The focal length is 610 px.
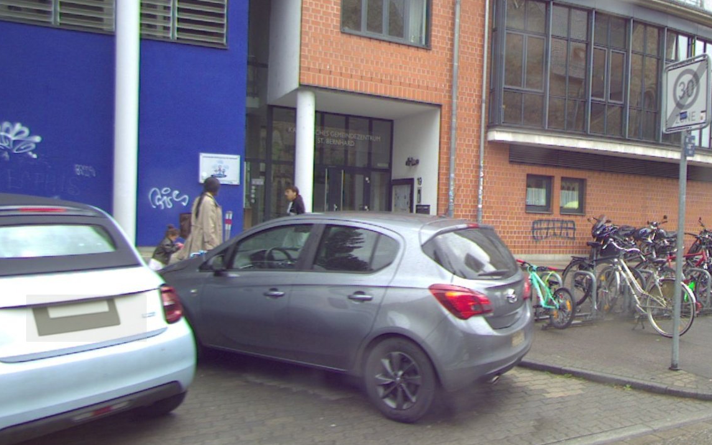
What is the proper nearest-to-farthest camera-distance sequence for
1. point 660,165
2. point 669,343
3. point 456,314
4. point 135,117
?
1. point 456,314
2. point 669,343
3. point 135,117
4. point 660,165

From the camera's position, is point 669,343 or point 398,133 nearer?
point 669,343

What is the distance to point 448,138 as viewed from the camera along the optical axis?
15.3 metres

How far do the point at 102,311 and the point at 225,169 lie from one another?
9.86 metres

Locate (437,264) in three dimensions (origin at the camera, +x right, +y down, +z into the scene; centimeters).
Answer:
(61, 30, 449)

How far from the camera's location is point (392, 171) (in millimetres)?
17682

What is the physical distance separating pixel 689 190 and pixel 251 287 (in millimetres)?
18357

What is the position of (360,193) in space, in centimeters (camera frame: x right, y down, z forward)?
(18, -78, 1762)

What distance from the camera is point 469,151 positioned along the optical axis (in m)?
15.7

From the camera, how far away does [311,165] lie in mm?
16983

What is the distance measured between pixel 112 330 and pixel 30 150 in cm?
1036

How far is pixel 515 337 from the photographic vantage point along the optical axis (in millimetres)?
4911

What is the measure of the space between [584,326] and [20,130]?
36.6 feet

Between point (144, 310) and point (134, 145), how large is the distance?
32.4 feet

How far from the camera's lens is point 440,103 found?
50.2 ft

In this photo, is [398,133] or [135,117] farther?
[398,133]

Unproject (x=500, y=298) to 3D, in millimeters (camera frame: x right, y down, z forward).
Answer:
(1131, 575, 4679)

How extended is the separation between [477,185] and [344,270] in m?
11.3

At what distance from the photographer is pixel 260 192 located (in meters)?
16.4

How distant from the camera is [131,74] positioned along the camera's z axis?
42.3ft

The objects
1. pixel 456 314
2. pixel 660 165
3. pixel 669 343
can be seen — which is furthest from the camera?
pixel 660 165

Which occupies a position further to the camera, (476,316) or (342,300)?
(342,300)

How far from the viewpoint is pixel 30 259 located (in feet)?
12.3
